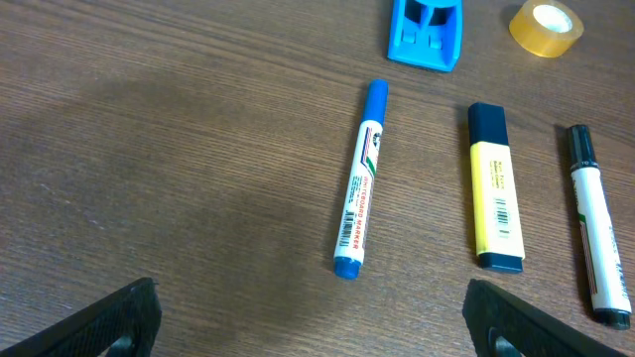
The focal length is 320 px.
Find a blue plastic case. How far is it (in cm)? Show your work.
Pixel: (427, 30)
Edges: (390, 32), (461, 36)
Span in pixels = √((461 - 390)² + (36 - 32)²) = 71 px
Actual span ≈ 5.5 cm
Distance from the camera = focal length · actual span / span in pixels = 320 · 5.5 / 71 = 24.8 cm
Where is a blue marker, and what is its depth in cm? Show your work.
Pixel: (360, 178)
Edges: (350, 177), (373, 180)
Span in pixels = √((373 - 350)² + (180 - 177)²) = 23 px
Actual span ≈ 1.4 cm
Distance from the camera = focal length · actual span / span in pixels = 320 · 1.4 / 23 = 19.5 cm
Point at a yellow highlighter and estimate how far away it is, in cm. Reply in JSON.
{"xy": [494, 188], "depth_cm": 19.8}
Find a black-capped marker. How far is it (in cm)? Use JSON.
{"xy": [593, 233], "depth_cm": 19.6}
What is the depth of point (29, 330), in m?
0.151
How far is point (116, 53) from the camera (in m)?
0.231
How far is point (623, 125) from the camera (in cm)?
25.8
